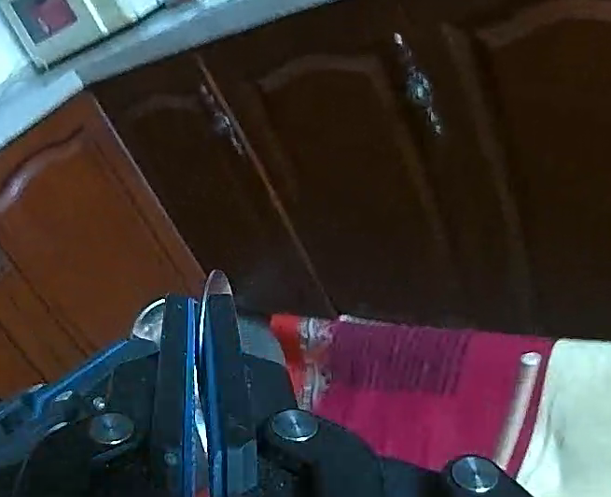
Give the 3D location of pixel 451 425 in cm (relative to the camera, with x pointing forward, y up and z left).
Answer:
(41.6, -13.5, -11.4)

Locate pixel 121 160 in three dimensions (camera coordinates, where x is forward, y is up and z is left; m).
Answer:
(1.258, 0.199, 0.418)

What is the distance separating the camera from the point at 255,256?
50.62 inches

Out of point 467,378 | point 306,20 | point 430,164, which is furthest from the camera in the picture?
point 430,164

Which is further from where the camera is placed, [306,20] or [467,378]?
[306,20]

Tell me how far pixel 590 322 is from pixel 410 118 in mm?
457

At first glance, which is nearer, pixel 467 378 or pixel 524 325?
pixel 467 378

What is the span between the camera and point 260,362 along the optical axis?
10.0 centimetres

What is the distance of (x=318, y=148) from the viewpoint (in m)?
0.94

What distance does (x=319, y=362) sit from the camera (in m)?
0.53

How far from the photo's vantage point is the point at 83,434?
0.08 m

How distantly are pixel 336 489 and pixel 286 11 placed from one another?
0.78m

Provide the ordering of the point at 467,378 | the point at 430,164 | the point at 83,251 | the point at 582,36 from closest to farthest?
the point at 467,378 < the point at 582,36 < the point at 430,164 < the point at 83,251

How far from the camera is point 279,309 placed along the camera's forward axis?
1.40 m

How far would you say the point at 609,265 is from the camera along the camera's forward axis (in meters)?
0.78

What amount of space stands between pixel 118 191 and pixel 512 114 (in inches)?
35.30

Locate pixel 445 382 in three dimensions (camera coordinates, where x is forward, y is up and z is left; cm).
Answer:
(43.1, -10.4, -11.1)

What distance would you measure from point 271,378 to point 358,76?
75.2cm

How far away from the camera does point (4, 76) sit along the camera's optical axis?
1506mm

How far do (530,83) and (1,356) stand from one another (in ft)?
3.60

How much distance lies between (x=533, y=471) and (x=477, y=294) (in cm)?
63.3

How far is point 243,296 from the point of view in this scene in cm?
145.6

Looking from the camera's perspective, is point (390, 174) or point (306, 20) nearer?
point (306, 20)
